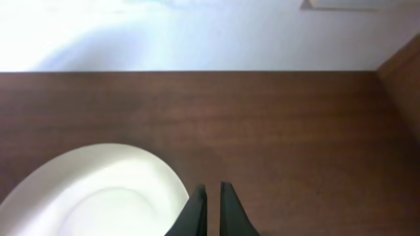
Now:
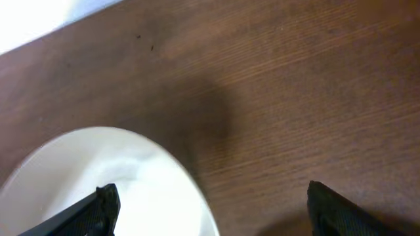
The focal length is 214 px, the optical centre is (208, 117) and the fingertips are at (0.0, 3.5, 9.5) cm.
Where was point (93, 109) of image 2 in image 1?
[105, 137]
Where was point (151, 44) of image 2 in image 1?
[163, 107]
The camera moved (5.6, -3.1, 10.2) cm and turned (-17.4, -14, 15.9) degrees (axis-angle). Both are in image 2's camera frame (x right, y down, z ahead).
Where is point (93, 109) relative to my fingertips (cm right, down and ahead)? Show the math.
Match in image 1: (105, 137)
Lens distortion: small
Corrected for the turn = (105, 137) rotated by (17.4, 14, -15.9) degrees = (163, 92)
Shift in x = 163 − 93 = 70 px
Pixels from centre = 163 − 208 = -45 px
Depth = (focal length × move right − pixels from centre × move ahead) / shift = (214 × 5.6 − (-45) × 10.2) / 70 = (1198.4 − (-459)) / 70 = 1657.4 / 70 = 23.7 cm
Right of the camera = (x − centre x) × depth / focal length = (93 − 208) × 23.7 / 214 = -12.7 cm
Down from the camera = (y − centre y) × depth / focal length = (109 − 117) × 23.7 / 214 = -0.9 cm
From the fingertips = (right, down, depth) − fingertips = (-12.7, -0.9, 23.7) − (0.0, 3.5, 9.5) = (-12.7, -4.4, 14.2) cm
Between the fingers? no
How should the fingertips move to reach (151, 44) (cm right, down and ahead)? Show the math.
Match in image 1: (163, 107)
Lens distortion: small
Corrected for the turn = (163, 107) rotated by (17.4, 14, -15.9) degrees = (204, 47)
Shift in x = 204 − 151 = 53 px
Pixels from centre = 204 − 208 = -4 px
Depth = (focal length × move right − pixels from centre × move ahead) / shift = (214 × 5.6 − (-4) × 10.2) / 53 = (1198.4 − (-40.8)) / 53 = 1239.2 / 53 = 23.4 cm
Right of the camera = (x − centre x) × depth / focal length = (151 − 208) × 23.4 / 214 = -6.2 cm
Down from the camera = (y − centre y) × depth / focal length = (44 − 117) × 23.4 / 214 = -8.0 cm
From the fingertips = (right, down, depth) − fingertips = (-6.2, -8.0, 23.4) − (0.0, 3.5, 9.5) = (-6.2, -11.5, 13.9) cm
Between the fingers? no
